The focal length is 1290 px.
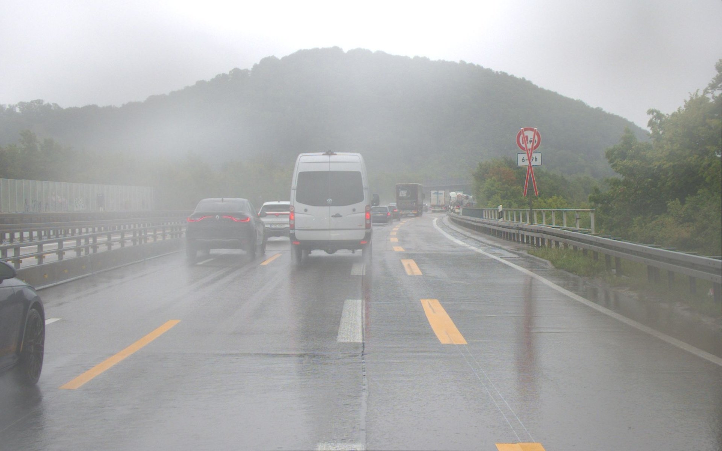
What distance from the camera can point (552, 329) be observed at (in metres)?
38.1

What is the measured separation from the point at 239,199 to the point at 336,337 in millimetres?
3876

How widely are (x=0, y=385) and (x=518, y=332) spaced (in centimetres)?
2956

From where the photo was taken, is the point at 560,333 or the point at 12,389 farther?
the point at 560,333

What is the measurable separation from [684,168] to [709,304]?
2784 cm

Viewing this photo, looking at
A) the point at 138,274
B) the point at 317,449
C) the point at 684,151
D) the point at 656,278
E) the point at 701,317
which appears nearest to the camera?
the point at 317,449

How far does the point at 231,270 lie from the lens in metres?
32.4

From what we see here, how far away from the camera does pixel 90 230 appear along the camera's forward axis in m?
25.6

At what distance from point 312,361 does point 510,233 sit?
10.7 metres

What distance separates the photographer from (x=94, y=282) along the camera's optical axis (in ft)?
83.9

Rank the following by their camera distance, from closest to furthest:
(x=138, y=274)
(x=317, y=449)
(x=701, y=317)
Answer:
(x=317, y=449)
(x=701, y=317)
(x=138, y=274)

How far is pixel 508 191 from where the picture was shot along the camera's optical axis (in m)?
38.2

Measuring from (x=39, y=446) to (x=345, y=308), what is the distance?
21681 millimetres

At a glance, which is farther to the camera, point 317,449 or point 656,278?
point 656,278

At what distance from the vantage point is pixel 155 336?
48.1 feet

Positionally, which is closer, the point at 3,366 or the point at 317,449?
the point at 317,449

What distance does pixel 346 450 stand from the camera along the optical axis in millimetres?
7895

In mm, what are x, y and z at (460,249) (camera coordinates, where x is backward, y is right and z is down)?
(-38369, 3031, 847)

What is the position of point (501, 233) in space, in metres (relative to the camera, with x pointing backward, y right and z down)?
(-38.19, 4.24, 0.37)

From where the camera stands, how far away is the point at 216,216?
32270 millimetres

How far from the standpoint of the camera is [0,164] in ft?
123

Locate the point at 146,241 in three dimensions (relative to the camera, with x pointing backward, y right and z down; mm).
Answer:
(-31526, -5188, 491)

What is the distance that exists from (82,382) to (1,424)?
7.35ft
